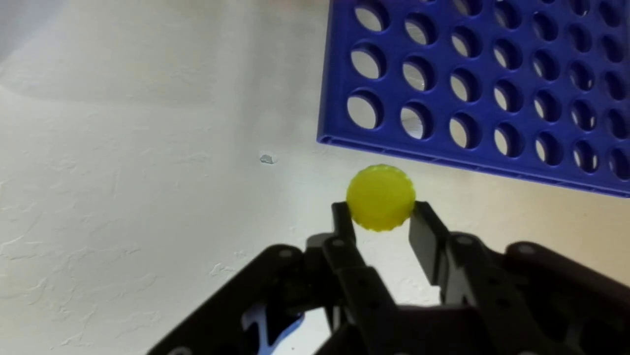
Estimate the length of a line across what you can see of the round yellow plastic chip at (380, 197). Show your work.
True size ≈ 3.0 cm
Opposite edges: (370, 166), (392, 229)
Size in pixels = √((392 − 370)² + (229 − 166)²) = 67 px
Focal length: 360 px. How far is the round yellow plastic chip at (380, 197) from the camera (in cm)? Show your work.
Depth = focal length × true size ÷ size in pixels = 360 × 3.0 ÷ 67 = 16.1 cm
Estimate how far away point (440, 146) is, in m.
0.22
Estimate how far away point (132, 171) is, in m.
0.31
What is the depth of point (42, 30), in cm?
29.8
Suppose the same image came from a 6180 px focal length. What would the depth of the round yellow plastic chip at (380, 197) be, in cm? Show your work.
Depth = focal length × true size ÷ size in pixels = 6180 × 3.0 ÷ 67 = 276.7 cm
